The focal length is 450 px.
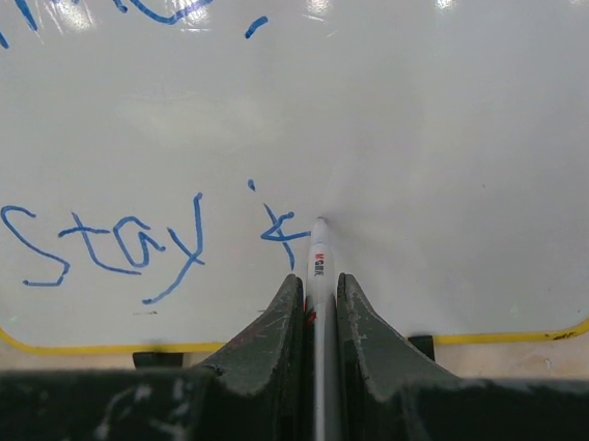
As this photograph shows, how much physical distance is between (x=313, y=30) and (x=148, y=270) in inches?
5.96

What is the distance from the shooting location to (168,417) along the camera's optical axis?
0.117 feet

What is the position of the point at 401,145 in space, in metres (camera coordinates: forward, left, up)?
(0.188, -0.046, 0.032)

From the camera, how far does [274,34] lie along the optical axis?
174mm

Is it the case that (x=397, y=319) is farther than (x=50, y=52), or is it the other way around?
(x=397, y=319)

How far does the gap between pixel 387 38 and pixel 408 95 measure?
24mm

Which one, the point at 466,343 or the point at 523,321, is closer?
the point at 523,321

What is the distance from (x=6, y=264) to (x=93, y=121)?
113 millimetres

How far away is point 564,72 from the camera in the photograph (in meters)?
0.160

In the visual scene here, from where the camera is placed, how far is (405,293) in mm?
225

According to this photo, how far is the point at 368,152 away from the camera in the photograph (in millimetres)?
192

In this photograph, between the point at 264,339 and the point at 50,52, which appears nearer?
the point at 264,339

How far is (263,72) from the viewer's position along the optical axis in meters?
0.182

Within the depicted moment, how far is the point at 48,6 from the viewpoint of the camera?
185 millimetres

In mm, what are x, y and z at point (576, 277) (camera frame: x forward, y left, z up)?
(204, -136, -28)

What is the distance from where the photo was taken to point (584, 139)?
0.172 metres

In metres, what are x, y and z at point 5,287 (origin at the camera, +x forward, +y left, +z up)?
(0.274, 0.166, -0.039)

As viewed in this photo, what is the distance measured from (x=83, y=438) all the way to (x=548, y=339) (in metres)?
0.245

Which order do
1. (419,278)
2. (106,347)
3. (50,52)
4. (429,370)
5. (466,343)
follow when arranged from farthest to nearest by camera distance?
(106,347), (466,343), (419,278), (50,52), (429,370)

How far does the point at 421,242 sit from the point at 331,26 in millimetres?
105

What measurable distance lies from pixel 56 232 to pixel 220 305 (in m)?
0.093

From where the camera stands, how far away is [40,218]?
242 mm

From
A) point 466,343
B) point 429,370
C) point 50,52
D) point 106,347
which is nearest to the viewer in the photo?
point 429,370
